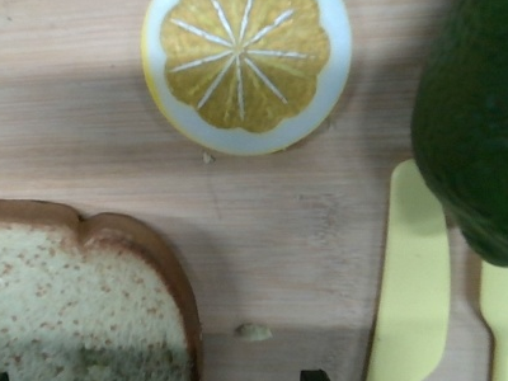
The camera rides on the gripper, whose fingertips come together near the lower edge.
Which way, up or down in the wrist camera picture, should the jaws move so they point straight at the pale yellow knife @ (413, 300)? Up.
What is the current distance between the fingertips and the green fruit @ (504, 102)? 128 mm.
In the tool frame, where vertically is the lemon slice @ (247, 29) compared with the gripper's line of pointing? 109 mm up.
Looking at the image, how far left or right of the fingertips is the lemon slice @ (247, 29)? 27 mm right.
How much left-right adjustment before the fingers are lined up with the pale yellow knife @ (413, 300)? 82 mm right.
